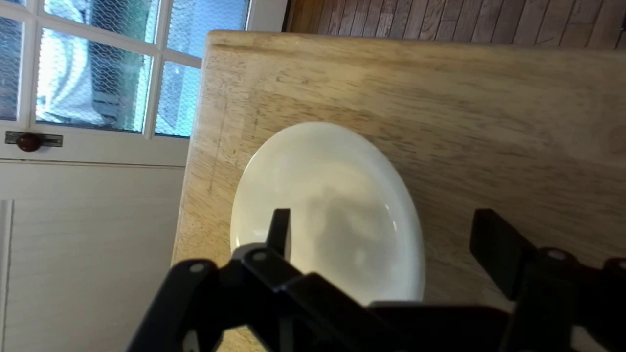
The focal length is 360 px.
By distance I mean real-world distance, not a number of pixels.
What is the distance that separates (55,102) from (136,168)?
0.988 feet

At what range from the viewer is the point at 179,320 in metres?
0.088

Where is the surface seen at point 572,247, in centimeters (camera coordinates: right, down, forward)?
(10.1, 2.7, 14.2)

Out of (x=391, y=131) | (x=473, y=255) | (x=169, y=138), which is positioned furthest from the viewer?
(x=169, y=138)

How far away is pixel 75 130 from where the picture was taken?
1094 mm

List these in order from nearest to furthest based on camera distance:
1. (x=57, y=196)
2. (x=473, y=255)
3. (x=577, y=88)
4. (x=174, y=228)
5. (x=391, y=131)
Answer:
(x=577, y=88), (x=473, y=255), (x=391, y=131), (x=57, y=196), (x=174, y=228)

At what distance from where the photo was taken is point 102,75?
112.1 cm

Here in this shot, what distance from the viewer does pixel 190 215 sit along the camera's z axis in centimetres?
33.4

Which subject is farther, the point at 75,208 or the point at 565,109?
the point at 75,208

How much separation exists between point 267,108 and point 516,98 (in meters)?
0.162

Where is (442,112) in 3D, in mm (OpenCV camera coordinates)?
(62, -33, 176)

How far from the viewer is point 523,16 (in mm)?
890

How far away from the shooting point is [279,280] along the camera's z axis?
10.1cm

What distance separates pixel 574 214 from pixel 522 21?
0.945 metres

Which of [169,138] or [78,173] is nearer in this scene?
[78,173]

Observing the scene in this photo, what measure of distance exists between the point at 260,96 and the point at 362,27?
3.592 ft

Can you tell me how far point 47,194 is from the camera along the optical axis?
1.089m

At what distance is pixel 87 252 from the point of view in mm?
1213

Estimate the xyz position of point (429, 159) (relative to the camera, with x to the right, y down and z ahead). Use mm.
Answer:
(57, -10, 181)

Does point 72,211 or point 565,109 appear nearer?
point 565,109

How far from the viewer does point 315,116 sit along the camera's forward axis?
0.755 feet

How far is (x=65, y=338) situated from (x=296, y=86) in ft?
4.805

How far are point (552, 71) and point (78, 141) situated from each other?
4.158ft
